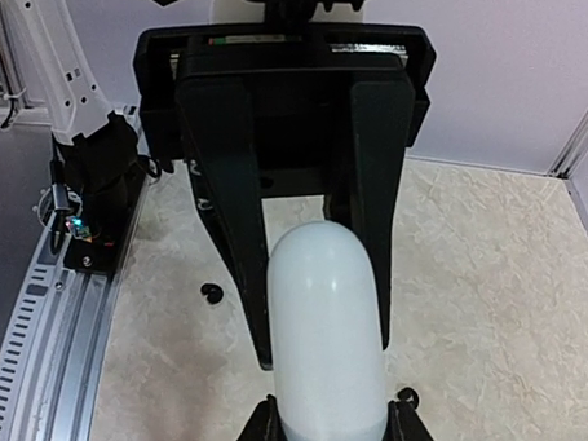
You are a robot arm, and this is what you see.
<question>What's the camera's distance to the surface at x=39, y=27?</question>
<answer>~34.5 centimetres</answer>
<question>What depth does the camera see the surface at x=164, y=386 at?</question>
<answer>~42.8 centimetres</answer>
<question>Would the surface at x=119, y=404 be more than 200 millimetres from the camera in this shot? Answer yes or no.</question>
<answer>Yes</answer>
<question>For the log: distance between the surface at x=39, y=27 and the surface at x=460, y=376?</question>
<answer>~58.0 centimetres</answer>
